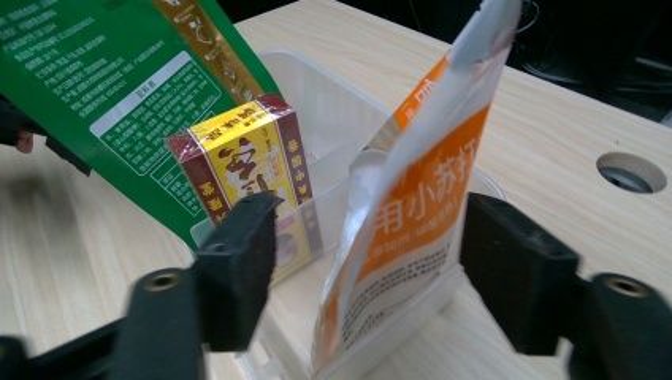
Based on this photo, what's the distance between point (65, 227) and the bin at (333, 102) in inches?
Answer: My estimate is 10.0 inches.
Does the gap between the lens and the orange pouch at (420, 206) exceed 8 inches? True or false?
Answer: False
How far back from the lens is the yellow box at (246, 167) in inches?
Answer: Maybe 6.4 inches.
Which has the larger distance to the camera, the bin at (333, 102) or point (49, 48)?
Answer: The bin at (333, 102), it's more distant.
